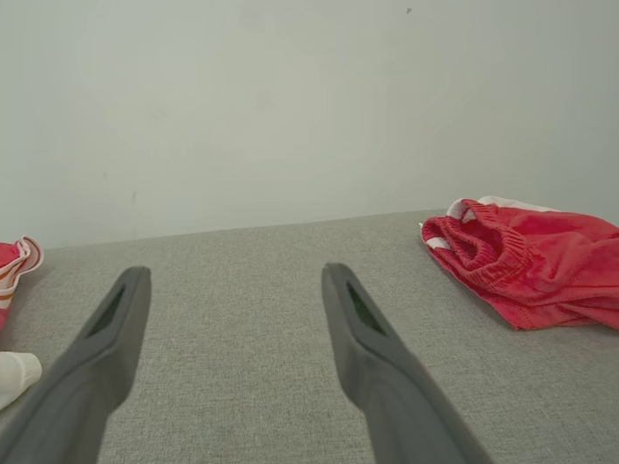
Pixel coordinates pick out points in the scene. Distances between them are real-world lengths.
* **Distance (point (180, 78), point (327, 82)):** 7in
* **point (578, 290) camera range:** 12in
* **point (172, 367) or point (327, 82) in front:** point (172, 367)
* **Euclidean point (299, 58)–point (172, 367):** 17in
